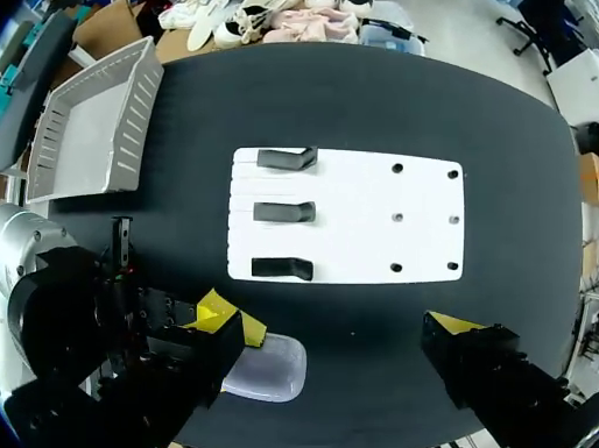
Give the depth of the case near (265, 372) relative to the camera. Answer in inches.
3.8 inches.
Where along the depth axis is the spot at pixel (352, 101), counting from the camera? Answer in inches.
11.6 inches.
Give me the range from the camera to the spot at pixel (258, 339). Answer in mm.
106 millimeters.
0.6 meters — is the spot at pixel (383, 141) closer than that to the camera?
Yes.
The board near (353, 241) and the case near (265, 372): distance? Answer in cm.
20.6 centimeters.
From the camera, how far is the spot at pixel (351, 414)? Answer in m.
0.280 meters.
